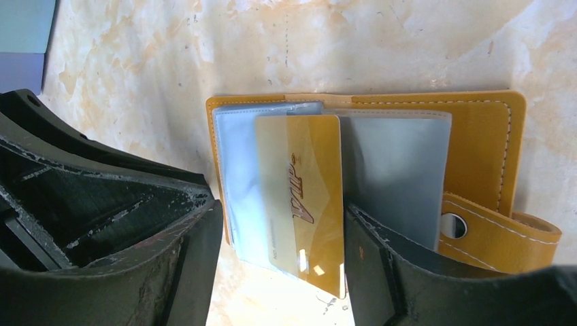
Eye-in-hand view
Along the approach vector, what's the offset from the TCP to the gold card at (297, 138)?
11 mm.
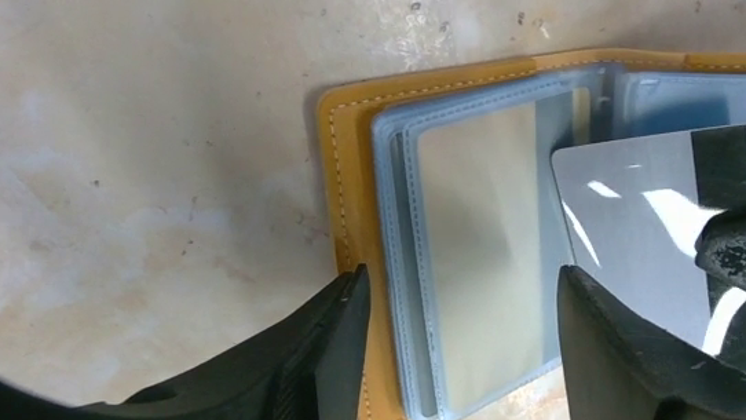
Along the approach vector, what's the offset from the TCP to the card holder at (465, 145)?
26 mm.
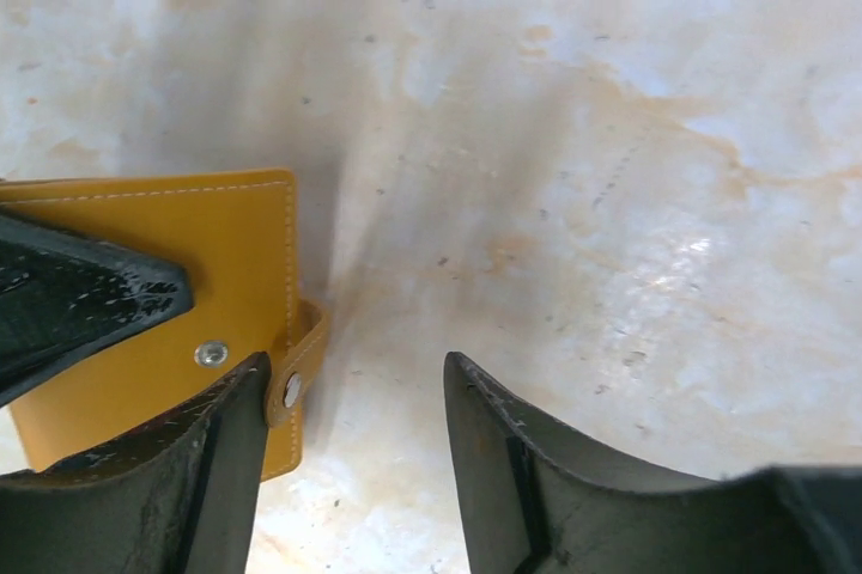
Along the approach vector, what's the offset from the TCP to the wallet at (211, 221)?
16 mm.
